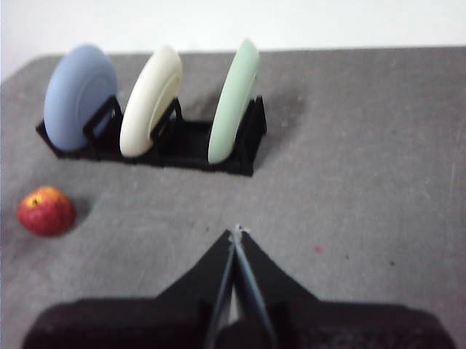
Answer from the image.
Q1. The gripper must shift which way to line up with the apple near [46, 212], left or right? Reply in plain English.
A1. The side of the gripper that the apple near [46, 212] is on is the left.

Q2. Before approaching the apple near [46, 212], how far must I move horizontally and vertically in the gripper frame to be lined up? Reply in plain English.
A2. The in-plane displacement from the gripper axis to the apple near [46, 212] amounts to 28 cm left and 15 cm down.

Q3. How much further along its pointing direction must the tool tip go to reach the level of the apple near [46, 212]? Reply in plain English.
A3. The fingertips would come level with the apple near [46, 212] after a forward move of 31 cm.

